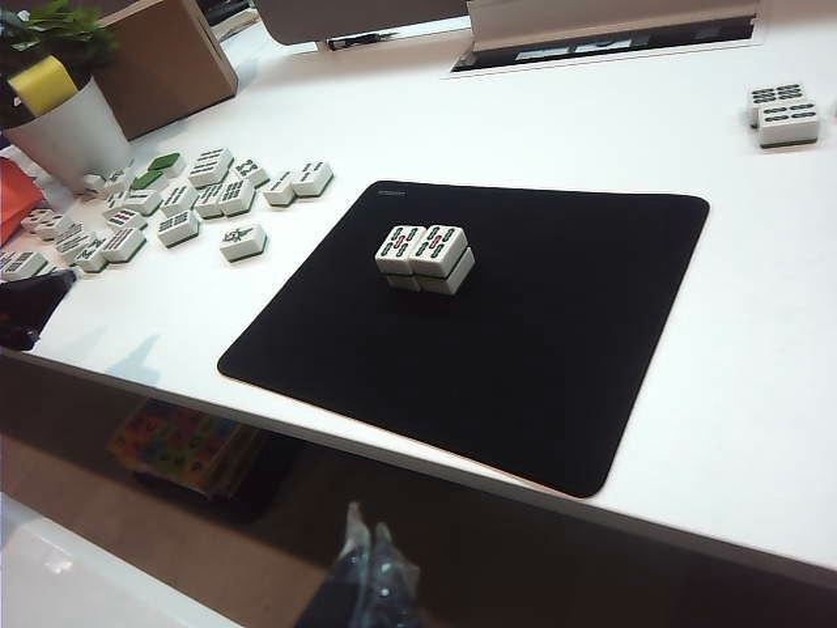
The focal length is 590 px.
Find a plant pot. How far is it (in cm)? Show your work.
Position in the image: (76, 140)
Opposite edges: (38, 163), (114, 119)
Size in pixels = sqrt((114 - 38)^2 + (163 - 119)^2) = 88 px
Physical size: about 13.2 cm
Depth = focal length * physical size / size in pixels = 590 * 13.2 / 88 = 88.5 cm
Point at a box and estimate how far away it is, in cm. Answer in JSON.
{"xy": [170, 71], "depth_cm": 101.1}
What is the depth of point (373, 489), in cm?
135.3
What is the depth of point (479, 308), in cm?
49.1
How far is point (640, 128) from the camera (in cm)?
60.0
